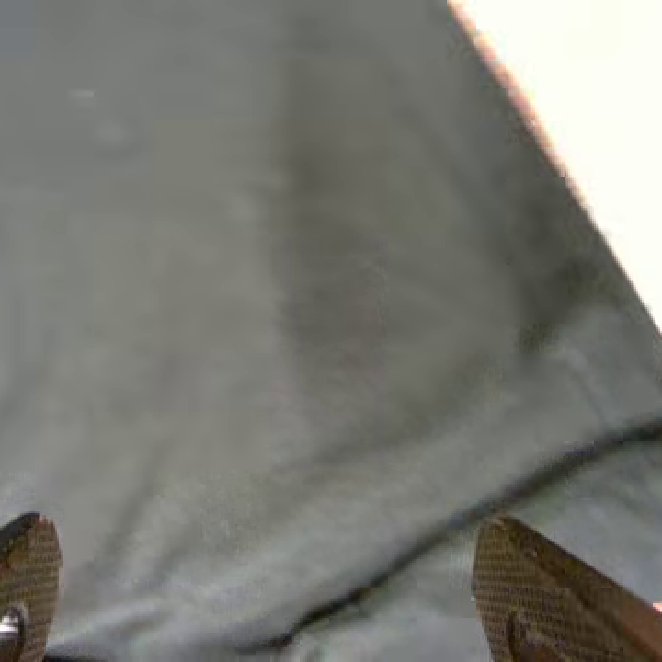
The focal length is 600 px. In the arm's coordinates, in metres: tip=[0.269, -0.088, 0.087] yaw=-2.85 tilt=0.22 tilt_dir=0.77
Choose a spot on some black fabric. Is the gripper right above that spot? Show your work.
Black fabric: pixel (149, 269)
Spot straight below the gripper: (330, 285)
Offset right in the image ~ -0.057 m
Offset up in the image ~ -0.001 m
Image right, in the arm's axes = (cos(yaw), sin(yaw)) = (cos(-2.85), sin(-2.85)) = (-0.958, -0.287)
Image up, in the arm's axes = (-sin(yaw), cos(yaw)) = (0.287, -0.958)
Move = offset right * image right + offset up * image up = -0.057 * (-0.958, -0.287) + (-0.001) * (0.287, -0.958) = (0.054, 0.017) m
Goal = tip + move = (0.269, -0.088) + (0.054, 0.017) = (0.323, -0.071) m
Length of the move = sqrt(0.054**2 + 0.017**2) = 0.057 m
Lined up (within 0.02 m)? 0.057 >= 0.02, so no
